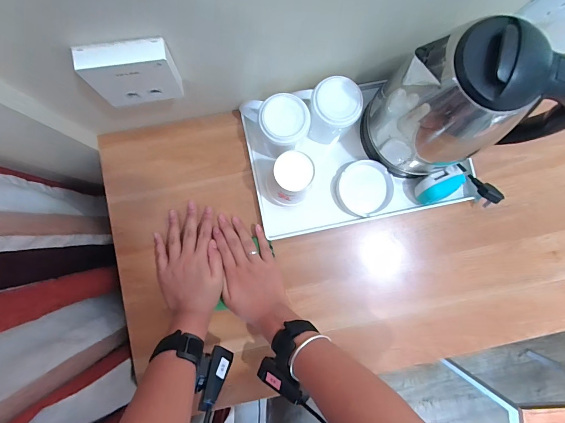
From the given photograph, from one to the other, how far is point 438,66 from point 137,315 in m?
0.51

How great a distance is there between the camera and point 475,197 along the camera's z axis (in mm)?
502

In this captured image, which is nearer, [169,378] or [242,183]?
[169,378]

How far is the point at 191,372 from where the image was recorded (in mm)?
366

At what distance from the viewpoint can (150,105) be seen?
44.9cm

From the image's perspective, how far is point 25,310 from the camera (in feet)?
1.10

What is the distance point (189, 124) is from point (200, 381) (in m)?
0.37

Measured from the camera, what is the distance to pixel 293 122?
0.43 meters

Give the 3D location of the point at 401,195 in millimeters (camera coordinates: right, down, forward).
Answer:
(191, -26, 513)

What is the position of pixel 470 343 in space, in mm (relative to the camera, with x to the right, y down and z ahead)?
(298, 210, 507)

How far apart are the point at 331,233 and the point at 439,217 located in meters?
0.18

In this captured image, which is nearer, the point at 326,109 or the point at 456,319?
the point at 326,109

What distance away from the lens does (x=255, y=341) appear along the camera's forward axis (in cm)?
49.2

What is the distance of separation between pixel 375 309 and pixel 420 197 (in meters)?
0.19

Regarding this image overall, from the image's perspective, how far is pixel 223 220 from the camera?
49.6 centimetres

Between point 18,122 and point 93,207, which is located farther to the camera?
point 93,207

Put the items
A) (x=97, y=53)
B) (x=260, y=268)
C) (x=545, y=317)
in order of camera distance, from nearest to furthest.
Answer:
(x=97, y=53) → (x=260, y=268) → (x=545, y=317)

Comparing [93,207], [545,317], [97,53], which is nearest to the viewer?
[97,53]

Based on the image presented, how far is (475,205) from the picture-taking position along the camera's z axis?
0.52 meters

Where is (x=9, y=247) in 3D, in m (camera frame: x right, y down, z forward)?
(-0.302, 0.040, 0.354)

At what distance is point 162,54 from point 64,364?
1.227 feet

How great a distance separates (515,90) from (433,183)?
0.18m

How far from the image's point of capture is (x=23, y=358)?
353 mm
